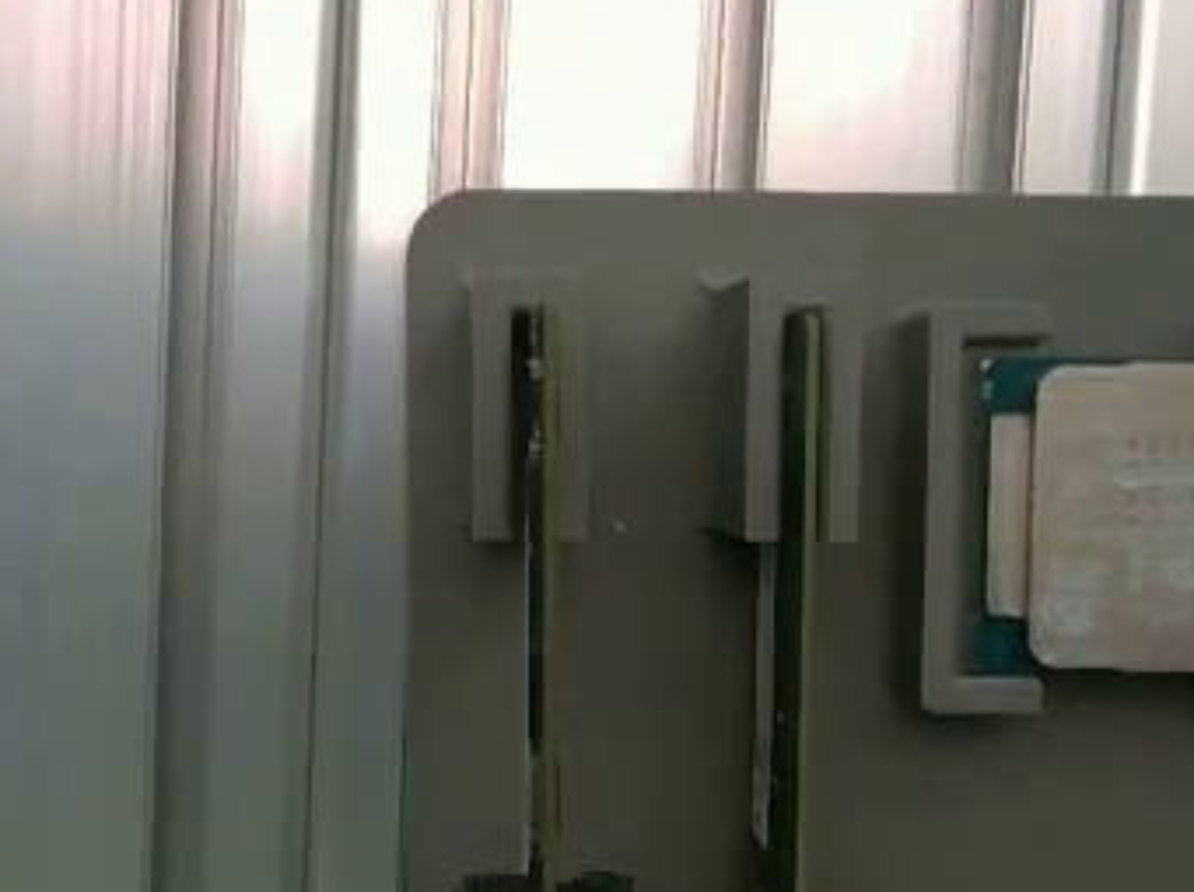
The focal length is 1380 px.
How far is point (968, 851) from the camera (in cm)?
20.7
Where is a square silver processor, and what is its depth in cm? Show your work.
Location: (1164, 554)
Endpoints: (1158, 365), (1158, 669)
Span in pixels = 669 - 365 = 304 px
Actual span ≈ 4.3 cm
Depth = focal length * actual span / span in pixels = 1380 * 4.3 / 304 = 19.5 cm
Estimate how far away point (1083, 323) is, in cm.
20.2
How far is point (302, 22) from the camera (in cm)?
20.9
